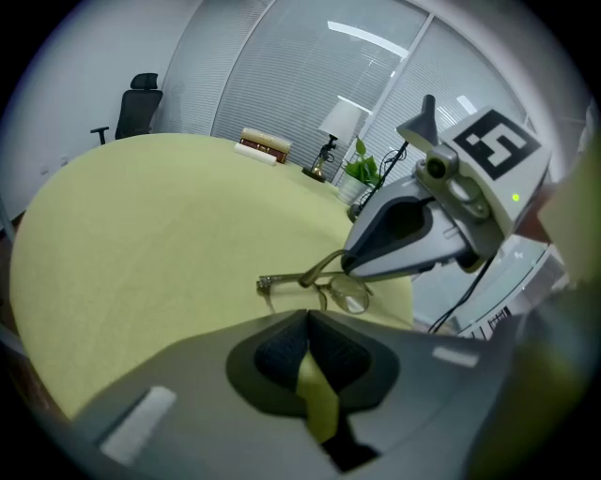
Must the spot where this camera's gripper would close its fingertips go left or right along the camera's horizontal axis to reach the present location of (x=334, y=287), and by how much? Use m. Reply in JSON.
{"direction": "right", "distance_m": 0.029}

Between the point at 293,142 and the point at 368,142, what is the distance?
488 millimetres

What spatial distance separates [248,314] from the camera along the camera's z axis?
101 mm

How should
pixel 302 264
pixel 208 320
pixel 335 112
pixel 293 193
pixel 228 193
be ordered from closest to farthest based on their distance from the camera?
1. pixel 208 320
2. pixel 302 264
3. pixel 228 193
4. pixel 293 193
5. pixel 335 112

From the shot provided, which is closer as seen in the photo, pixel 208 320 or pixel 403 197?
pixel 208 320

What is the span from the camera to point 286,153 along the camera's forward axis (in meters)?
0.58

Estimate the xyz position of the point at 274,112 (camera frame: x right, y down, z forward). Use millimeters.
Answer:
(-197, -860, 757)

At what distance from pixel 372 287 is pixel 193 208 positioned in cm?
27.5

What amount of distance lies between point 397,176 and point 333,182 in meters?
0.43

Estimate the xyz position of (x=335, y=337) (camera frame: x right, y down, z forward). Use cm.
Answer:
(1.8, 5.6, 7.0)

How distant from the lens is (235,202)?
8.20 inches

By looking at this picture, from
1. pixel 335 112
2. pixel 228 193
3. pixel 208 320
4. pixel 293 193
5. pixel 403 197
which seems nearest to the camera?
pixel 208 320

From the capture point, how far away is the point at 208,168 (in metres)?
0.26

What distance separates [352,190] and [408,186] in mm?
411

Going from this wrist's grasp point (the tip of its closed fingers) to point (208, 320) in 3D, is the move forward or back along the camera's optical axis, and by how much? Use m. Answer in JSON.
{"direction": "back", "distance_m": 0.026}

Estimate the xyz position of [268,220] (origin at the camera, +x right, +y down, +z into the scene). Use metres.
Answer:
(-0.054, -0.027, 0.210)

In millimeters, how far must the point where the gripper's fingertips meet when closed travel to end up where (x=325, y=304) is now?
35

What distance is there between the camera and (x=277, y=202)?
272mm

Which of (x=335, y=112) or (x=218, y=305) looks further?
(x=335, y=112)

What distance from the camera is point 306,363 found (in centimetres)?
8.8

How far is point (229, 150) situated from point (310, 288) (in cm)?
57.5

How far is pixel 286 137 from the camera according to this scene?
833 millimetres

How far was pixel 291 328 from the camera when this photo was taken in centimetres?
8.2

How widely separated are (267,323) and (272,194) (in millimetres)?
262

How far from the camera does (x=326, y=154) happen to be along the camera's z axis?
23.79 inches

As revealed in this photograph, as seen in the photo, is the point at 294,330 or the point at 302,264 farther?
the point at 302,264

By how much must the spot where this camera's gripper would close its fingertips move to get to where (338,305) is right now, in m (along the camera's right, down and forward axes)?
(0.030, 0.019, 0.033)
